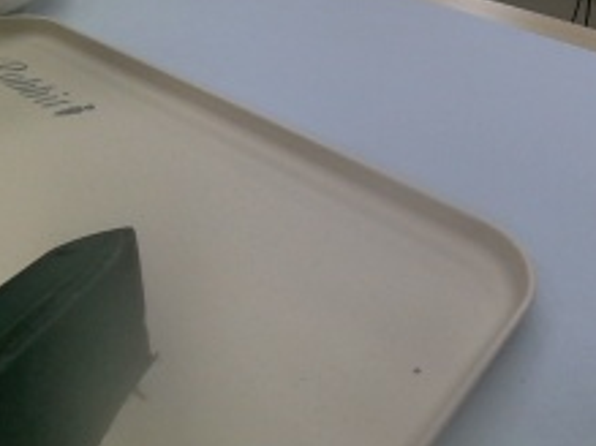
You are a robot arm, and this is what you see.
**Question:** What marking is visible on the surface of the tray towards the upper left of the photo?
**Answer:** Dark, slanted lettering that appears to include the word "Rabbit" is printed there.

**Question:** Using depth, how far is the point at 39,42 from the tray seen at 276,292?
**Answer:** 270 mm

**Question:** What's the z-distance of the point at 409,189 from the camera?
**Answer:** 252 mm

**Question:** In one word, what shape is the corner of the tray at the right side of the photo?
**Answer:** Rounded

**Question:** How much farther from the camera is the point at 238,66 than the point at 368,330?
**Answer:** 165 mm

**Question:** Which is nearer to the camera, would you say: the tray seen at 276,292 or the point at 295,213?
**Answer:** the tray seen at 276,292

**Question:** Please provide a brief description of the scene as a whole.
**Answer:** A beige tray with a raised rim rests on a pale bluish-white surface and fills much of the view. A dark green object with a pointed upper corner appears at the lower left, and some dark lettering is visible on the tray. The image is somewhat blurry.

